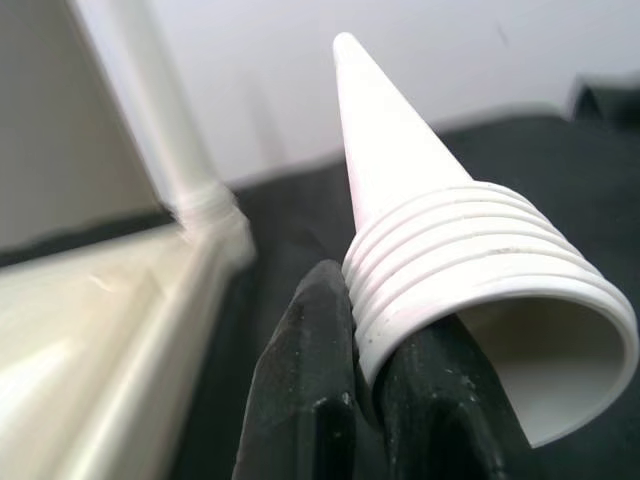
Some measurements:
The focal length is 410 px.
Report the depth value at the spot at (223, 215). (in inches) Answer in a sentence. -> Relative to the camera, the spot at (223, 215) sits at a depth of 13.6 inches.
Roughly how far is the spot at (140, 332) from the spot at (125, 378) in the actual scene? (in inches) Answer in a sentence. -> The actual distance between the spot at (140, 332) and the spot at (125, 378) is close to 1.4 inches.
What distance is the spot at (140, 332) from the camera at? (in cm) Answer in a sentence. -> The spot at (140, 332) appears at a camera distance of 20.4 centimeters.
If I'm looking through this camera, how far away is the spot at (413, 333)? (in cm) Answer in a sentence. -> The spot at (413, 333) appears at a camera distance of 6.0 centimeters.
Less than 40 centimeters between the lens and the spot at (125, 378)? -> yes
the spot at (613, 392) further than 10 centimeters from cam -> no
